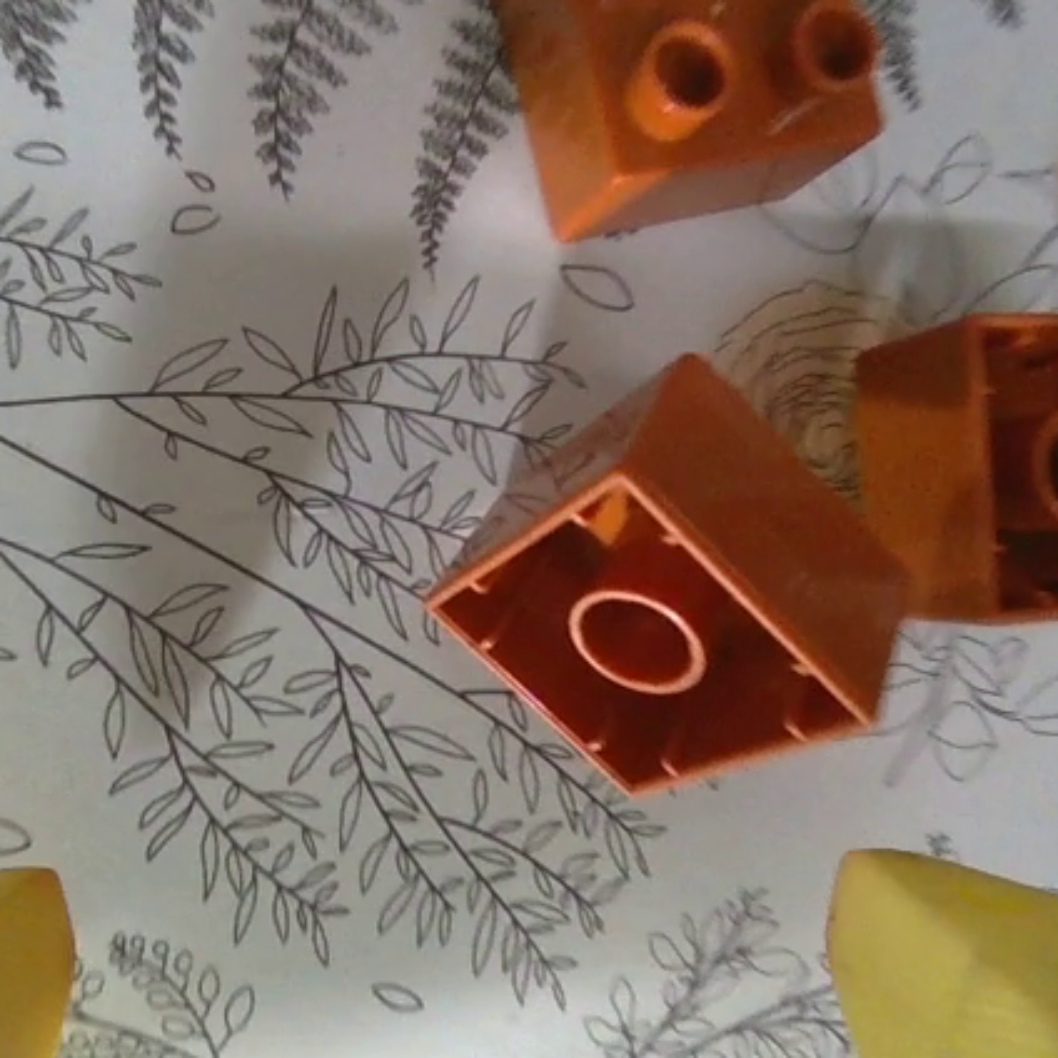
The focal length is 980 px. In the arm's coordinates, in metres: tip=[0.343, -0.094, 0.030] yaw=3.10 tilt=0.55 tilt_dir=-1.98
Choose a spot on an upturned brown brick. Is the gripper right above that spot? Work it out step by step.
Upturned brown brick: pixel (672, 607)
Going straight down, the gripper lands at: (417, 867)
Error right in the image ≈ 0.018 m
Error up in the image ≈ 0.029 m
Image right, in the arm's axes = (cos(yaw), sin(yaw)) = (cos(3.10), sin(3.10)) = (-0.999, 0.042)
Image up, in the arm's axes = (-sin(yaw), cos(yaw)) = (-0.042, -0.999)
Move = error right × image right + error up × image up = 0.018 × (-0.999, 0.042) + 0.029 × (-0.042, -0.999) = (-0.019, -0.028) m
Target = tip + move = (0.343, -0.094) + (-0.019, -0.028) = (0.324, -0.122) m
Length of the move = √((-0.019)² + (-0.028)²) = 0.034 m
Lined up (within 0.02 m)? 0.034 ≥ 0.02, so no
